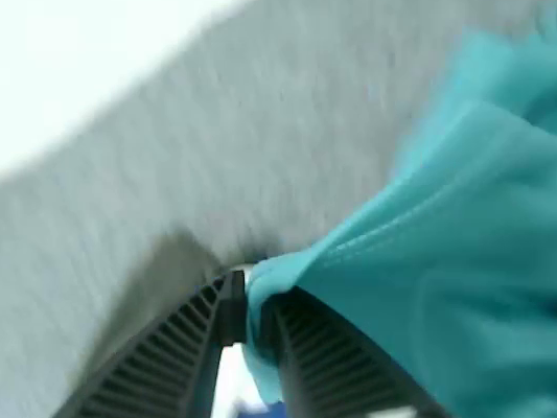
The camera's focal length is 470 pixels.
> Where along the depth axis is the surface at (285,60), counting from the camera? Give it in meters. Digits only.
0.401
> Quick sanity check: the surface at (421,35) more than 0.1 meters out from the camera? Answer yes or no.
yes
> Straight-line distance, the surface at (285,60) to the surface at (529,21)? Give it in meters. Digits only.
0.183
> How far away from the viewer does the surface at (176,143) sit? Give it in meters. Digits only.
0.437
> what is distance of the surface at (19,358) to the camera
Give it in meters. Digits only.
0.463
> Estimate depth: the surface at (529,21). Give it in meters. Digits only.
0.315
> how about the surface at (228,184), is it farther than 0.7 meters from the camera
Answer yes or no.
no
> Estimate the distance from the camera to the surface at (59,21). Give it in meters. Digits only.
0.440
